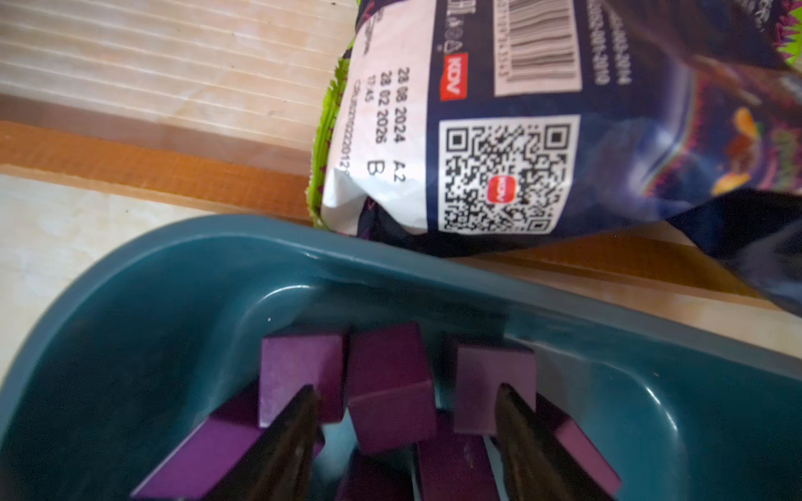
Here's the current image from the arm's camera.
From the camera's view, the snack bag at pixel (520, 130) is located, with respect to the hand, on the right.
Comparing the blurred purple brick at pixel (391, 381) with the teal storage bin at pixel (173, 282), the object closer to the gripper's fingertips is the blurred purple brick.
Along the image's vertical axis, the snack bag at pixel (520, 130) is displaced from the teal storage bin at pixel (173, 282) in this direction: up.
